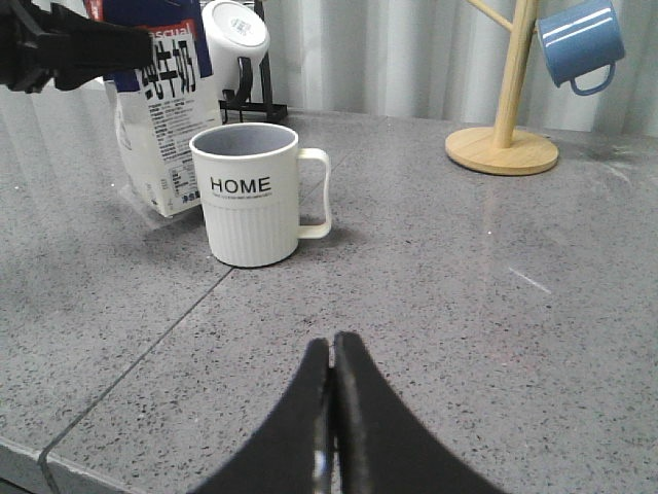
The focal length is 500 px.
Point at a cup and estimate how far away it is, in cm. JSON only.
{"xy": [245, 162], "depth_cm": 35.5}
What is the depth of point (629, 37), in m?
0.656
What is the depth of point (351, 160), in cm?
61.1
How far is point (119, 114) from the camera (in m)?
0.408
